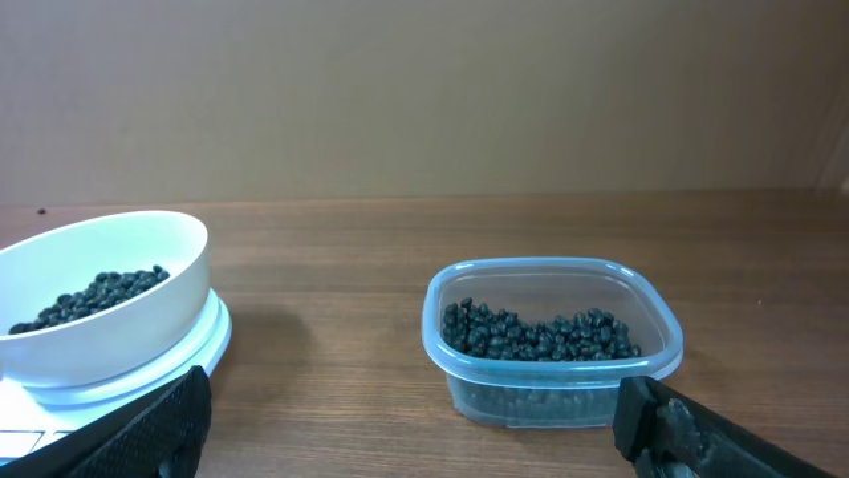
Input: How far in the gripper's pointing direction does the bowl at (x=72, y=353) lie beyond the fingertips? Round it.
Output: 13 cm or so.
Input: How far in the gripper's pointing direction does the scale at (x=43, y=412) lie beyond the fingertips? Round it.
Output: 14 cm or so.
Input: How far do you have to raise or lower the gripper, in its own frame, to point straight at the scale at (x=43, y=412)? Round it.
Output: It's 16 cm down in the gripper's frame.
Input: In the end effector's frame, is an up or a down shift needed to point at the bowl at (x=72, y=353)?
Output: Shift down.
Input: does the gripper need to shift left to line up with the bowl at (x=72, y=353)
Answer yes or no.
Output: yes
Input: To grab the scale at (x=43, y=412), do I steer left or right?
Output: Left, that's it.
